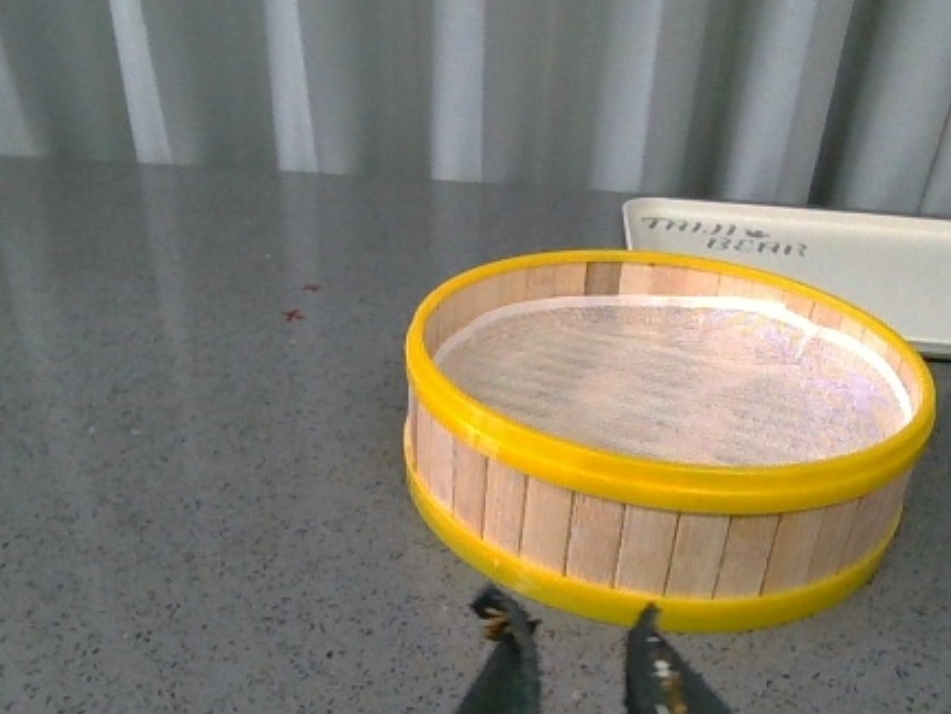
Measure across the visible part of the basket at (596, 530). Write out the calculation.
True span ≈ 18.6 cm
Edges: (409, 411), (911, 471)
Span in pixels = √((911 − 409)² + (471 − 411)²) = 506 px
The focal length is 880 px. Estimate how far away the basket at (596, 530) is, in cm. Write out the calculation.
Distance = focal length × true span / span in pixels = 880 × 18.6 / 506 = 32.3 cm
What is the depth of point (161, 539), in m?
0.344
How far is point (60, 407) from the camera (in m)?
0.427
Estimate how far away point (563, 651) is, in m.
0.302
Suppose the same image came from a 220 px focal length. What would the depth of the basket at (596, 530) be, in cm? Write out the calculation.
Distance = focal length × true span / span in pixels = 220 × 18.6 / 506 = 8.1 cm
